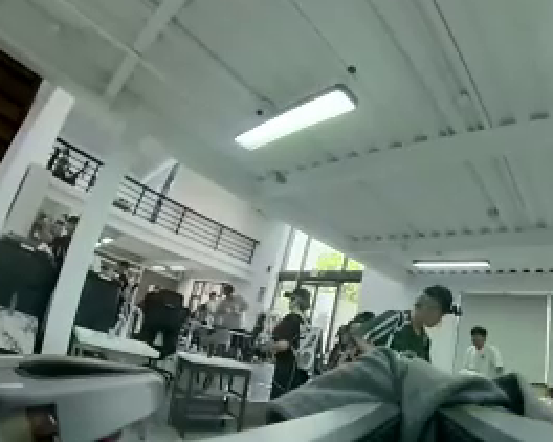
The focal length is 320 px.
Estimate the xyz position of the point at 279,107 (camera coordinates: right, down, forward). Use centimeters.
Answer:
(-0.9, -91.1, 261.9)

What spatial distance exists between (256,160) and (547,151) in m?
2.85

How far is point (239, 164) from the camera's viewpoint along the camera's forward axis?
148.82 inches

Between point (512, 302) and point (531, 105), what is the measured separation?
388.6 cm

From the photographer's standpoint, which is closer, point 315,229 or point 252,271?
point 315,229

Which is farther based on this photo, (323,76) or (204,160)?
(204,160)

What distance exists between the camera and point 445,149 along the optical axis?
6.895 feet

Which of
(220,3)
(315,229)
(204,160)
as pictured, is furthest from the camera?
(315,229)

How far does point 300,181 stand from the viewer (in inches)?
132.63

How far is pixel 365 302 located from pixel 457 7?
4.81 m

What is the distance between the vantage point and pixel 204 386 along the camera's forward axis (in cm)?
327.6

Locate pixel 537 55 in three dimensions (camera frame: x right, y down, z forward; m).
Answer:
(1.314, -0.987, 1.225)

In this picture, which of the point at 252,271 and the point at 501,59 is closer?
the point at 501,59

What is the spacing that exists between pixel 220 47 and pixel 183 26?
0.30 meters

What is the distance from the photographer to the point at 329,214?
4.32 metres

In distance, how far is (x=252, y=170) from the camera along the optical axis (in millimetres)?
3829

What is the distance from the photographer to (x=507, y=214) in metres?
2.74

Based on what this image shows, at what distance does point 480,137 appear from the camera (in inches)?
74.38

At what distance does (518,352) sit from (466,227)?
251.0 centimetres

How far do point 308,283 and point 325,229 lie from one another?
4.572 ft

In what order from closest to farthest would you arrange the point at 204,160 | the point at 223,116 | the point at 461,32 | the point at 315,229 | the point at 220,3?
the point at 461,32 < the point at 220,3 < the point at 223,116 < the point at 204,160 < the point at 315,229

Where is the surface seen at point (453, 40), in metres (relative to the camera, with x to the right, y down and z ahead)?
(0.880, -1.045, 1.445)

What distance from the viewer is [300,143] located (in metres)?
2.99
